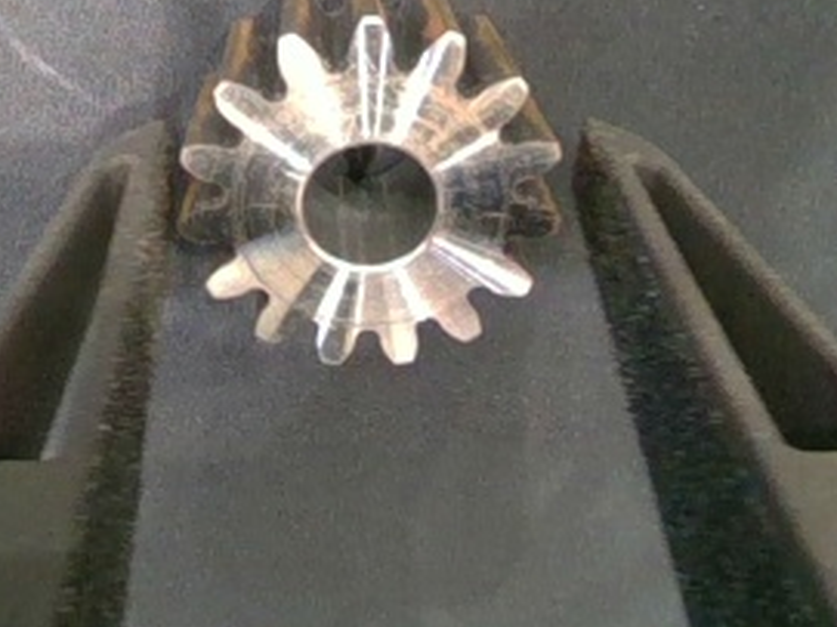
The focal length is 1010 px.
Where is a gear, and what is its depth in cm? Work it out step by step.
Location: (372, 177)
Edge pixels: (240, 296), (462, 89)
Size in pixels = sqrt((462 - 240)^2 + (296 - 89)^2) = 304 px
Actual size: about 3.3 cm
Distance from the camera = focal length * actual size / size in pixels = 1010 * 3.3 / 304 = 11.0 cm
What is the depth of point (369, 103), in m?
0.103
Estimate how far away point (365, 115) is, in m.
0.103
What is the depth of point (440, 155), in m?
0.105
